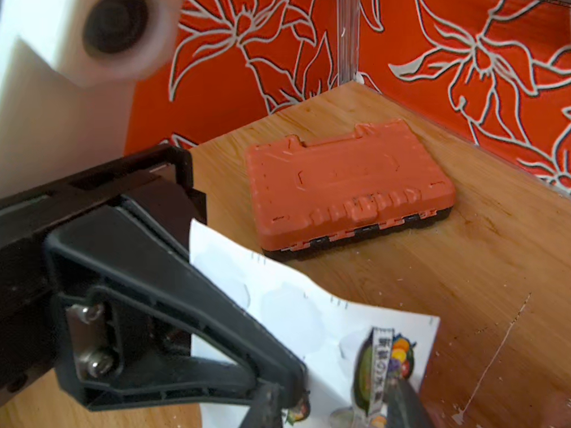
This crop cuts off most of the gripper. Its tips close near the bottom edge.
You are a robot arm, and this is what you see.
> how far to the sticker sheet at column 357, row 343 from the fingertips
approx. 0.6 in
